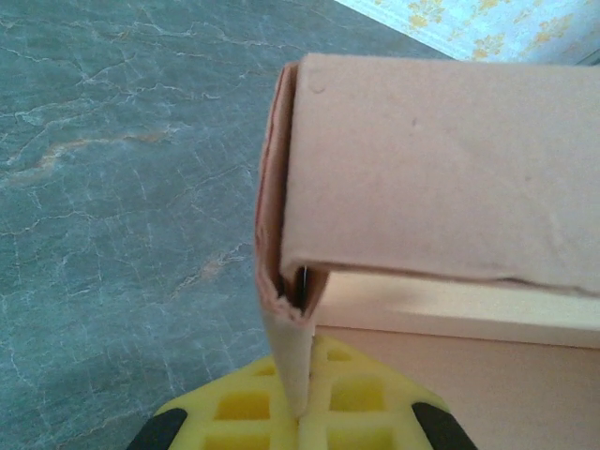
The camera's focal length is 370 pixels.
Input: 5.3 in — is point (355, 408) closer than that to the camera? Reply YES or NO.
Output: YES
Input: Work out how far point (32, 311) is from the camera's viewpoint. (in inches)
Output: 7.2 in
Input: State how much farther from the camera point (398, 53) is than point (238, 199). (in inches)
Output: 8.3 in
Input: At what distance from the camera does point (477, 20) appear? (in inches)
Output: 20.2 in
